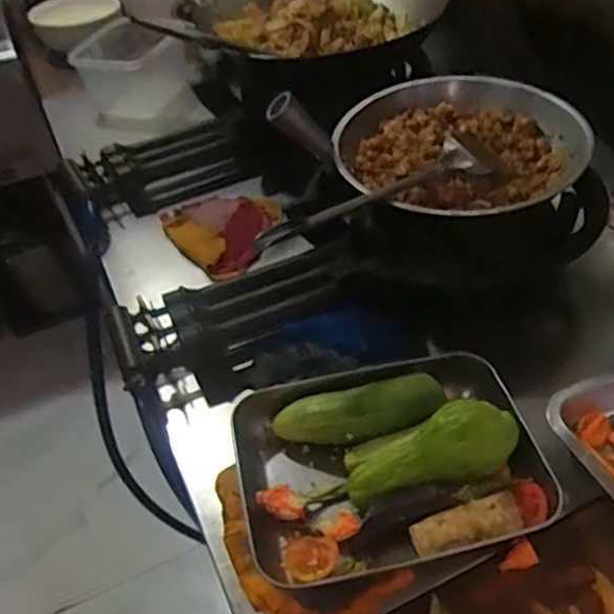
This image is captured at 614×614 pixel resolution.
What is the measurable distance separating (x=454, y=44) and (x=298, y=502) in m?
0.818

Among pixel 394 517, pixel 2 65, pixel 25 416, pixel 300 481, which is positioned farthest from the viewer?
pixel 25 416

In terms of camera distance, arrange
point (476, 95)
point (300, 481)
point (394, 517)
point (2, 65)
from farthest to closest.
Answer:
point (2, 65) > point (476, 95) > point (300, 481) > point (394, 517)

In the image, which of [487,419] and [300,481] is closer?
[487,419]

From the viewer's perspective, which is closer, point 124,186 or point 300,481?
point 300,481

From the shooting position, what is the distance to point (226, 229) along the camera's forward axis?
0.960 m

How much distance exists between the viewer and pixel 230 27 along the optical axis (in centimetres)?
118.1

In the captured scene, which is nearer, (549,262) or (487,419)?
(487,419)

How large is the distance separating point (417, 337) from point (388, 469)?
17.2cm

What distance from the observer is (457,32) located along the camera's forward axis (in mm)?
1046

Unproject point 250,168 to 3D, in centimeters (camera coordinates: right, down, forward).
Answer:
(-9.3, -23.4, 114.1)

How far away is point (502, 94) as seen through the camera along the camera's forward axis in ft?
2.682

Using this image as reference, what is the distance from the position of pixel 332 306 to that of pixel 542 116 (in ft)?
1.175

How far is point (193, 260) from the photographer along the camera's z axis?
940 millimetres

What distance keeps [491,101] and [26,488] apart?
5.038ft

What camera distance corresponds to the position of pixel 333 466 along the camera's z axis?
0.594 m

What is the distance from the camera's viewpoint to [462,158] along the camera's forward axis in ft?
2.430

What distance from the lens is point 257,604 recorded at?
51.4 centimetres

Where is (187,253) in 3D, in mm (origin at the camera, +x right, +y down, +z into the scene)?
(-164, -73, 939)

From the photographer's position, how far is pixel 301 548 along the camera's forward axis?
523 mm

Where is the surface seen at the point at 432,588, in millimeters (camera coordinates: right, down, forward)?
(102, 228, 507)

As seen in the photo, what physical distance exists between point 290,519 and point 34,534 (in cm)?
135.7

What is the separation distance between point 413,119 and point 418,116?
0.011m
